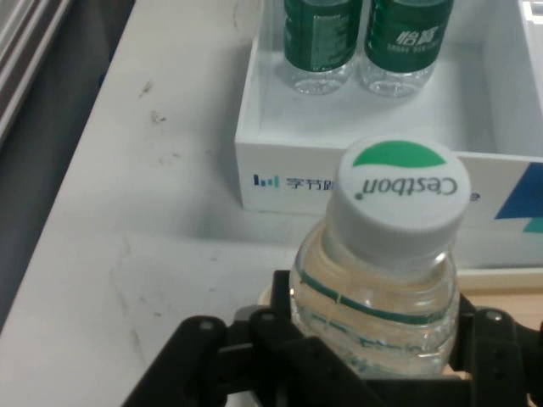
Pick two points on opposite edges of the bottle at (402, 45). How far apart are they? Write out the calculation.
True size: about 5.7 cm
Edges: (366, 39), (439, 51)
Apparent size = sqrt((439 - 366)^2 + (51 - 39)^2) = 74 px
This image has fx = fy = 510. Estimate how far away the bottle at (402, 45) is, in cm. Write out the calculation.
Distance = focal length * true size / apparent size = 510 * 5.7 / 74 = 39.3 cm
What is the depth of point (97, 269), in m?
0.365
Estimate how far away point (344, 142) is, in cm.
41.7
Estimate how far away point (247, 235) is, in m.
0.375
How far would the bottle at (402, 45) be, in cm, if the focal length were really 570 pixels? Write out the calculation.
Distance = focal length * true size / apparent size = 570 * 5.7 / 74 = 43.9 cm
